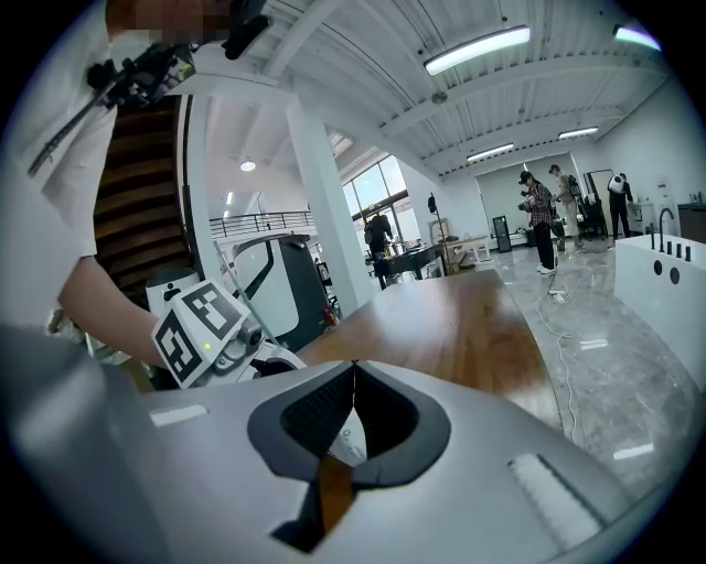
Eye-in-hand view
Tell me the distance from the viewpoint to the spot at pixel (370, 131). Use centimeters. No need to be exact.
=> Depth: 198 cm.
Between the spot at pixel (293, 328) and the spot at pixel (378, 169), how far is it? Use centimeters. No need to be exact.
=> The distance is about 716 cm.
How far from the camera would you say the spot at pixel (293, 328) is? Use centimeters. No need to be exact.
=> It's roughly 131 cm from the lens.
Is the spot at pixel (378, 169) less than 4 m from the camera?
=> No.
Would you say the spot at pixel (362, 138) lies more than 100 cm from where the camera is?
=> Yes.
